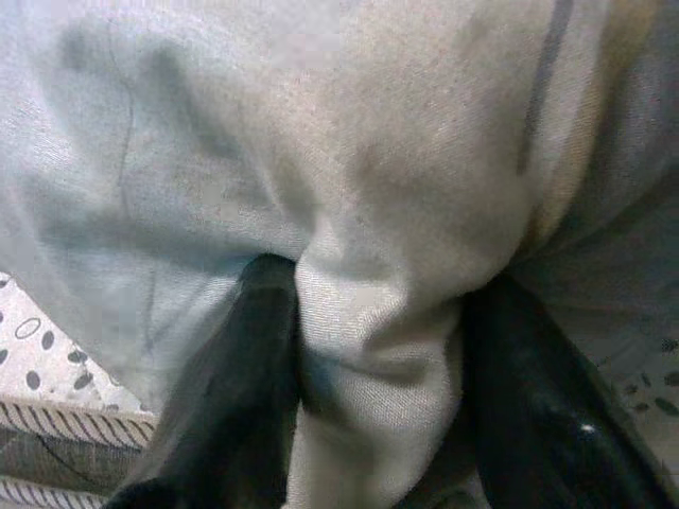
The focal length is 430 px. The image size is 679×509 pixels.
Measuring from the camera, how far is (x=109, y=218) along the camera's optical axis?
8.2 cm

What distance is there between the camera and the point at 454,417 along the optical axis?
0.254ft

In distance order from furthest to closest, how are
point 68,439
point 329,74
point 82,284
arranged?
1. point 68,439
2. point 82,284
3. point 329,74

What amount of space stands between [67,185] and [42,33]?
0.025 meters

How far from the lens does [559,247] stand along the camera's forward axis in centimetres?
8.1

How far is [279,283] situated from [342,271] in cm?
1.3

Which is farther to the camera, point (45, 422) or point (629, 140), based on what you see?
point (45, 422)

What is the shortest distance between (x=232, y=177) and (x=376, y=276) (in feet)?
0.096

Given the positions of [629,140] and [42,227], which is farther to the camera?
[42,227]

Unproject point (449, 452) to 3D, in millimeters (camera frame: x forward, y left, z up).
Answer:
(85, -22, -40)

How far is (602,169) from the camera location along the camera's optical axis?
6.8cm

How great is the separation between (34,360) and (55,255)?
0.118 metres

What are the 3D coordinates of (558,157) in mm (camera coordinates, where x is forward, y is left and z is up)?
(63, -32, 14)

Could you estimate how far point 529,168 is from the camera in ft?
0.207

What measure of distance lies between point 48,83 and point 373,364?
0.237 feet

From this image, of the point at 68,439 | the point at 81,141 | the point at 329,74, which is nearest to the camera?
the point at 329,74

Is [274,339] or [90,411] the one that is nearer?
[274,339]

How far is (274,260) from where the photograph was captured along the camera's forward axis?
0.082 metres

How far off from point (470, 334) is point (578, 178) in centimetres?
3.1

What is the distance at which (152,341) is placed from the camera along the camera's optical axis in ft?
0.336

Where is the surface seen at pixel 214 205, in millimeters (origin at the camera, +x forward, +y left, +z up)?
(77, 22, 8)

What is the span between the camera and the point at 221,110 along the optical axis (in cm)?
6.3

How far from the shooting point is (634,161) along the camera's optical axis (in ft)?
0.222
